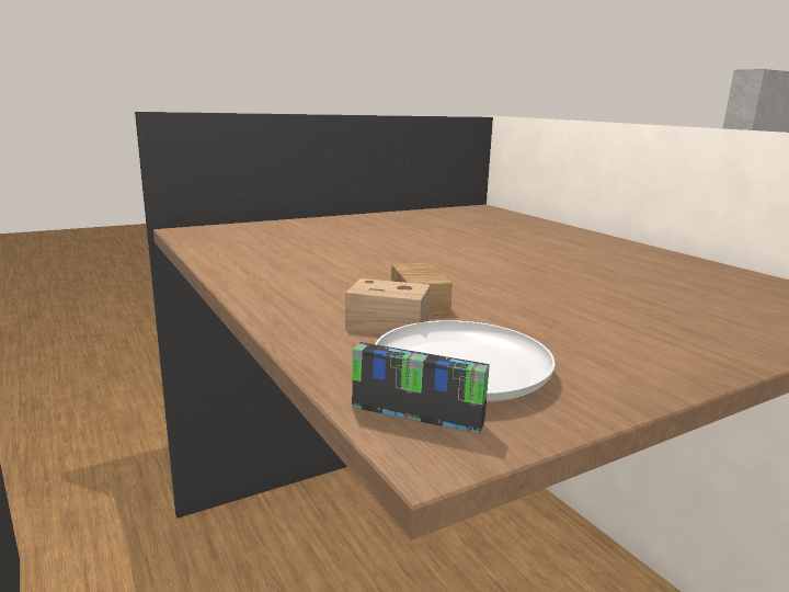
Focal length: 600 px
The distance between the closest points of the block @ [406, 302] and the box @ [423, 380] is 17 centimeters.
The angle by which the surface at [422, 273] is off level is 0 deg.
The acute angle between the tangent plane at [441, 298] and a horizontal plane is 90 deg.
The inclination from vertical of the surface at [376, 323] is 0 deg.
